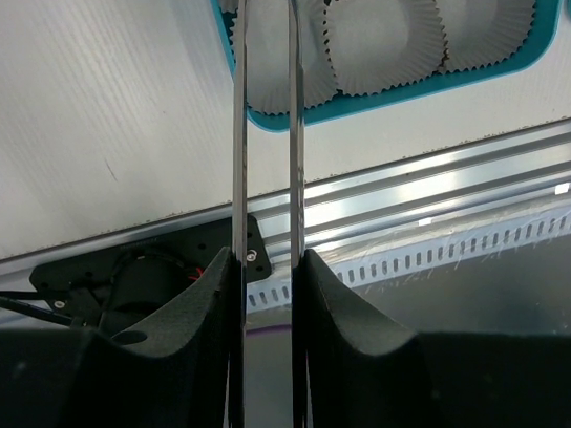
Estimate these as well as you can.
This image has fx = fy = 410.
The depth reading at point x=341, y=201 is 351 mm.
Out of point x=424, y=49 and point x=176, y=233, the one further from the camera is point x=176, y=233.
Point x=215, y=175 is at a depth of 320 mm.
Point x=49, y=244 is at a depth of 336 mm.
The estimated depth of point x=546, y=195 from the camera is 378 mm.
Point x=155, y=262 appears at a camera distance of 332 mm.
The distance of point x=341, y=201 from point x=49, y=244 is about 246 mm.
